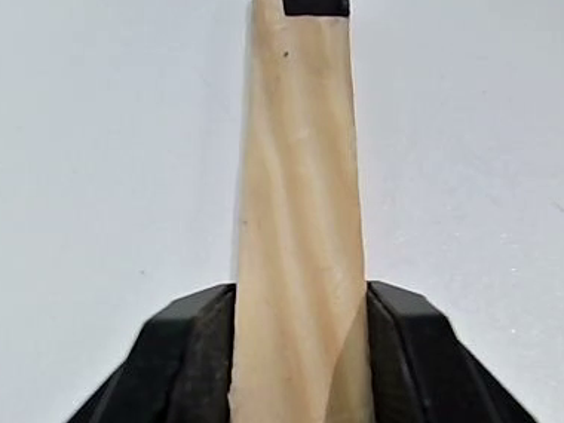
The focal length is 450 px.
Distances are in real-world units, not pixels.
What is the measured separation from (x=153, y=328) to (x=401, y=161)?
8.2cm

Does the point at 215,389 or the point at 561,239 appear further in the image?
the point at 561,239

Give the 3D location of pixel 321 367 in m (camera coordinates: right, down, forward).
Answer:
(0.007, 0.030, 0.082)

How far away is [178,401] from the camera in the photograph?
6.2cm

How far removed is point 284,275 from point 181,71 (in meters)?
0.077

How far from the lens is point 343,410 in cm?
7.8

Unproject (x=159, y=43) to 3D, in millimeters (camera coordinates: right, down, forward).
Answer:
(-35, -48, 147)

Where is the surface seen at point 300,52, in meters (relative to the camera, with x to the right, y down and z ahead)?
(0.005, -0.040, 0.123)

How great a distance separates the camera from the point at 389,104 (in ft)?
0.441

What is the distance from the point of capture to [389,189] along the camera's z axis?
0.394 ft

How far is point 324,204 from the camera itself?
0.102 meters

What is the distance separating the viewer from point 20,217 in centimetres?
12.0

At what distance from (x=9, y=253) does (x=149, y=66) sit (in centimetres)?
6.5

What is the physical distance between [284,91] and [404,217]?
0.043 metres

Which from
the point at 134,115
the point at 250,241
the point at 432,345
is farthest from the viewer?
the point at 134,115

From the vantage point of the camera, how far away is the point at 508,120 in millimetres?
131

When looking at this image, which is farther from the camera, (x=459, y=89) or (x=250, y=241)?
(x=459, y=89)

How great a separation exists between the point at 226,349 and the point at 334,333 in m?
0.021

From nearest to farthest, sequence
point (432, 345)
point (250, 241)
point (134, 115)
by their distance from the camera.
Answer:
1. point (432, 345)
2. point (250, 241)
3. point (134, 115)

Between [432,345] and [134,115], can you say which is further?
[134,115]

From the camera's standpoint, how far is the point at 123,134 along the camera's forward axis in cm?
13.1

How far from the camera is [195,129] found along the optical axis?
0.132 m

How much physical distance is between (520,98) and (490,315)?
0.233 ft
